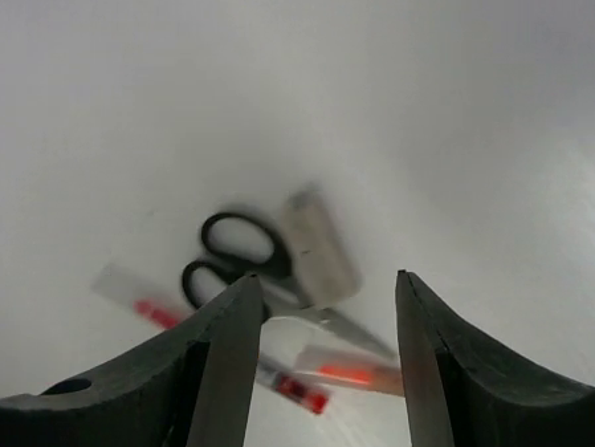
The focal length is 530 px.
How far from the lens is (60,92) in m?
0.29

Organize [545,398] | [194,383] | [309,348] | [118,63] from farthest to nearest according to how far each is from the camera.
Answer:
1. [118,63]
2. [309,348]
3. [194,383]
4. [545,398]

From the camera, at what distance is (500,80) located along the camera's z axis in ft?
0.74

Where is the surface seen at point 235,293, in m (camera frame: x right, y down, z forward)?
(-0.015, 0.017, 0.126)

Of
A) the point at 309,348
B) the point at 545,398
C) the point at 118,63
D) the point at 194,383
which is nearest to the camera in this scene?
the point at 545,398

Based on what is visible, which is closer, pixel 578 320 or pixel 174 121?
pixel 578 320

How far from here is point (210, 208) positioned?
266mm

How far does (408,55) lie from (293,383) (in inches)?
6.50

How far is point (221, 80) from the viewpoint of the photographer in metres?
0.26

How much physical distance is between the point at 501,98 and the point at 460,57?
0.03m

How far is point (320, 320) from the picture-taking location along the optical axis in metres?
0.25

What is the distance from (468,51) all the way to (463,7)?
0.065 feet

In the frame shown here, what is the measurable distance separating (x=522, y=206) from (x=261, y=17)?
0.15 m

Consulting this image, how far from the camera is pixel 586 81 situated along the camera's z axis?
0.22 meters

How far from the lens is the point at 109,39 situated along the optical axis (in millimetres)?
277

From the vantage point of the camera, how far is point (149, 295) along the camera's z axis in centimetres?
27.7

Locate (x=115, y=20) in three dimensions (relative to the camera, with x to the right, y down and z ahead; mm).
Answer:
(-93, -104, 276)

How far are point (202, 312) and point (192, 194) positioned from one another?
0.523 feet

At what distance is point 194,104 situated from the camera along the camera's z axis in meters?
0.27

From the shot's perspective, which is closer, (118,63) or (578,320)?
(578,320)

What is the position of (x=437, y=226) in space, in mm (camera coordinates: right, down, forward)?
(65, 1, 236)

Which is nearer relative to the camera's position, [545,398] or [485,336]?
[545,398]

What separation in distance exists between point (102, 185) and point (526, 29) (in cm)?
22.1
